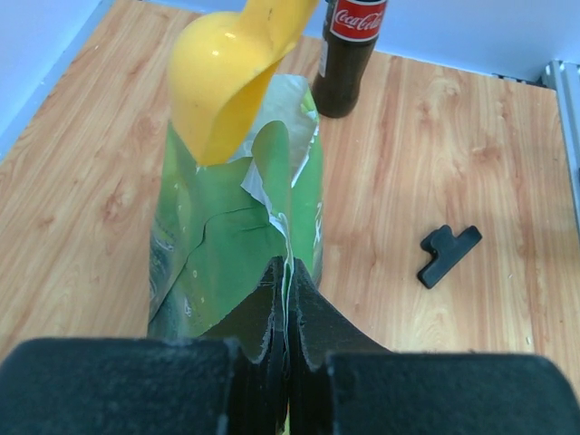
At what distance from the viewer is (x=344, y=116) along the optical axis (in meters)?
0.540

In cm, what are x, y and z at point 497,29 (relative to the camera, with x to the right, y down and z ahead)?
(32.8, -29.7, 61.5)

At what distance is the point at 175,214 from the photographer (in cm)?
20.9

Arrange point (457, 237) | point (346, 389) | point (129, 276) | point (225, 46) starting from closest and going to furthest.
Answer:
point (346, 389) → point (225, 46) → point (129, 276) → point (457, 237)

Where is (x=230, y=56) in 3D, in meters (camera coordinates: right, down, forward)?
(-0.024, -0.065, 0.160)

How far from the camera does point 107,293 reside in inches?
15.80

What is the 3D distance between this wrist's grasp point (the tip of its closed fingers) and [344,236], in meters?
0.312

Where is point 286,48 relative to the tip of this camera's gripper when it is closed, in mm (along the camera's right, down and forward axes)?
(0, -87, 9)

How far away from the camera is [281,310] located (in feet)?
0.317

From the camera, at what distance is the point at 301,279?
0.389ft

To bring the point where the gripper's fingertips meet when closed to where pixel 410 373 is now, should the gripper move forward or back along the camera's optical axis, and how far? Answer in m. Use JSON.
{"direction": "back", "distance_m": 0.118}

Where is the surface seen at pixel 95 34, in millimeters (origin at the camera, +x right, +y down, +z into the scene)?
(-289, -272, 579)

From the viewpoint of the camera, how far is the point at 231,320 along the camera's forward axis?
87 mm

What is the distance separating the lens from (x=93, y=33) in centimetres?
58.0

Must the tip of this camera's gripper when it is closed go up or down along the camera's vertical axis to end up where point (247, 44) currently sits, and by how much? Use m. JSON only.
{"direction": "up", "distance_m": 0.088}

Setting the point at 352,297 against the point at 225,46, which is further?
the point at 352,297

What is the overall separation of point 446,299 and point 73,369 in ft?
1.466

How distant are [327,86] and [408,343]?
1.059 feet

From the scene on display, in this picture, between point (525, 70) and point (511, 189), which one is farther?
point (525, 70)

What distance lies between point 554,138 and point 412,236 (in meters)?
0.286

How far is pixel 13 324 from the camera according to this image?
379 millimetres

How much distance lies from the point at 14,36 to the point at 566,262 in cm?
73.5

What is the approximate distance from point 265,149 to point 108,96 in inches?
17.47

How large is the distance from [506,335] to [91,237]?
46.1 centimetres

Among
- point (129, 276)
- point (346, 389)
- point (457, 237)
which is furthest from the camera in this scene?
point (457, 237)

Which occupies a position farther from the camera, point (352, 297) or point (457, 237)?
point (457, 237)

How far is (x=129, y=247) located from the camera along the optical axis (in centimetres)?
42.7
